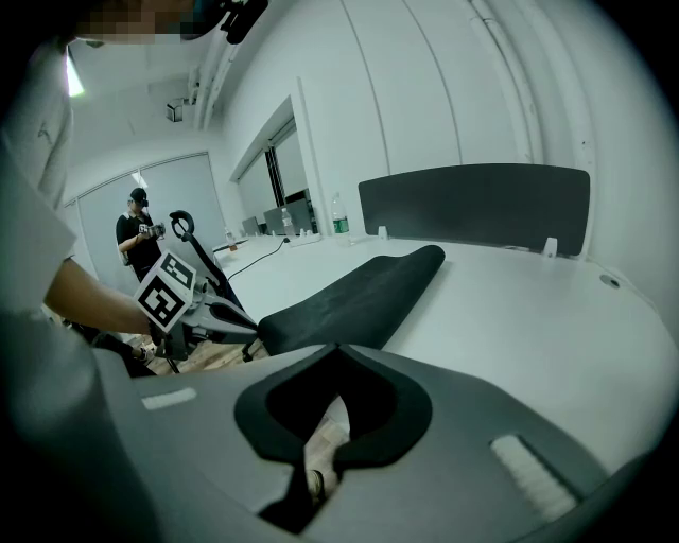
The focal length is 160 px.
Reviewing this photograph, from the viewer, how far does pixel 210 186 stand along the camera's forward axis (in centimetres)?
199.5

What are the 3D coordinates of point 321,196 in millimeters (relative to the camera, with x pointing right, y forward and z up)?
(-122, 960, 443)

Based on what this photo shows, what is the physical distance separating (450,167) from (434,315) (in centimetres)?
44.8

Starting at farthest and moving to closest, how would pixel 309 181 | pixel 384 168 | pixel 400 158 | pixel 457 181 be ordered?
pixel 309 181, pixel 384 168, pixel 400 158, pixel 457 181

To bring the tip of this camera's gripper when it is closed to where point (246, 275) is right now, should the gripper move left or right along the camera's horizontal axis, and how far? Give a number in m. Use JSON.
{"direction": "left", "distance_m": 0.378}

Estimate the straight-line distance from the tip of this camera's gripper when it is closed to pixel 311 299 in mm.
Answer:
241

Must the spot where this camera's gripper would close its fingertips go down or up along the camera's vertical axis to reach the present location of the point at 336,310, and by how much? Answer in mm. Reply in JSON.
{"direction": "down", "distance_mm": 24}

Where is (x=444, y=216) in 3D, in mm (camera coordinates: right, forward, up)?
(343, 471, 167)

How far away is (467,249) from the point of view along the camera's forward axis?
42.4cm

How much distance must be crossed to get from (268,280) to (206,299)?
0.277 metres

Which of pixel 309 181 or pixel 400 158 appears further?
pixel 309 181

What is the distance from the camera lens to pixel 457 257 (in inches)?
15.63

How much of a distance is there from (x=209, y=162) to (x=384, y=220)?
3.028m

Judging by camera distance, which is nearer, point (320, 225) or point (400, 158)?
point (400, 158)

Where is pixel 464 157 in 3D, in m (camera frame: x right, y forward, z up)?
(0.436, 0.421, 0.389)

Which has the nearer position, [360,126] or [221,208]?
[360,126]

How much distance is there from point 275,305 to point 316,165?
890 millimetres

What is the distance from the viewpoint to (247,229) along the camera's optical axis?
2.107 m

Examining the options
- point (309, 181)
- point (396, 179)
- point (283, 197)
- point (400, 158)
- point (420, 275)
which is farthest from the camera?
point (283, 197)

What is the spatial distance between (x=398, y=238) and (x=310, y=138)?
80.8 centimetres

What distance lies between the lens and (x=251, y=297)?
16.15 inches

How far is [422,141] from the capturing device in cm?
48.9

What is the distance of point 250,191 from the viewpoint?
200.2cm

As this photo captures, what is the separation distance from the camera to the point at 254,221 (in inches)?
71.02

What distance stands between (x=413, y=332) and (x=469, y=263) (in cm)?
28.3

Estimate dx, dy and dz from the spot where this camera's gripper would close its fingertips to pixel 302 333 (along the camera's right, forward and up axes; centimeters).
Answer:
(-5.6, 14.1, -5.6)

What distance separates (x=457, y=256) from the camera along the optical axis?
0.400 meters
